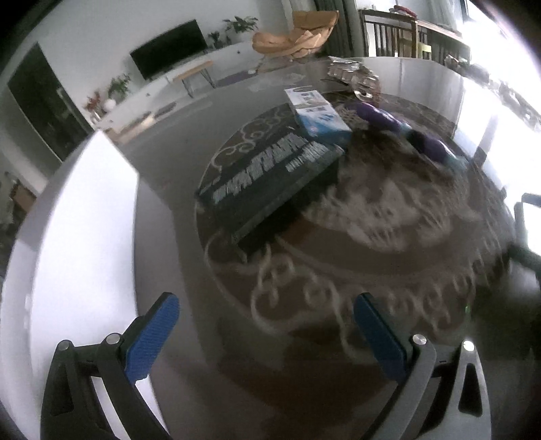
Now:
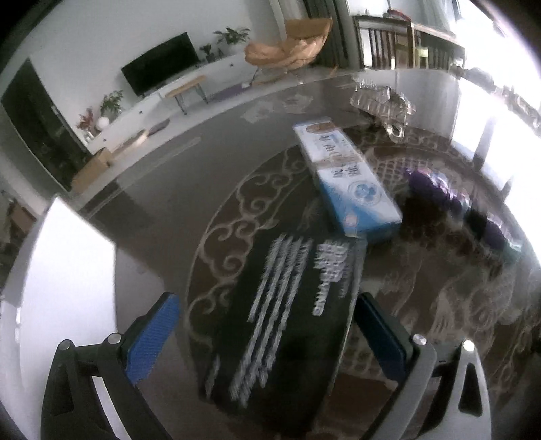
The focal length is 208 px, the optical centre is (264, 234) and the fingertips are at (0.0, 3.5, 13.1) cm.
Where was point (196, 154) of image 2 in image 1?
[204, 113]
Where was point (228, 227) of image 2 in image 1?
[233, 147]
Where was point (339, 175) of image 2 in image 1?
[310, 111]
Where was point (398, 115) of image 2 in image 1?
[363, 80]
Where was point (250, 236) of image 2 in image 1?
[248, 150]
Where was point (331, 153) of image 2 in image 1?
[308, 101]
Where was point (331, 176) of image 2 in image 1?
[305, 111]
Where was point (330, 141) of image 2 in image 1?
[308, 95]
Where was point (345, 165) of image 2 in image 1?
[316, 106]
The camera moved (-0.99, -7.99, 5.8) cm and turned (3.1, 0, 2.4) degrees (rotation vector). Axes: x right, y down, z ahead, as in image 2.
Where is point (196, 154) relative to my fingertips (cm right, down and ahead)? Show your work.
In image 1: (204, 113)
Lens distortion: too large to triangulate
Depth ≈ 26.1 cm
Right of the camera ≈ -9.4 cm
Down from the camera ≈ -11.0 cm
Offset = (right, down, depth) - fingertips = (-9.4, -11.0, 26.1) - (0.0, 3.5, 13.1) = (-9.4, -14.5, 13.0) cm
Is that point where the fingertips would close? no
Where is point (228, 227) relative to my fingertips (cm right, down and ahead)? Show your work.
In image 1: (233, 147)
Lens distortion: too large to triangulate
Depth ≈ 17.1 cm
Right of the camera = (x - centre x) * depth / focal length = (228 - 264) * 17.1 / 208 = -3.0 cm
Down from the camera = (y - centre y) * depth / focal length = (227 - 234) * 17.1 / 208 = -0.6 cm
Offset = (right, down, depth) - fingertips = (-3.0, -0.6, 17.1) - (0.0, 3.5, 13.1) = (-3.0, -4.1, 4.0) cm
Is that point where the fingertips would close? no
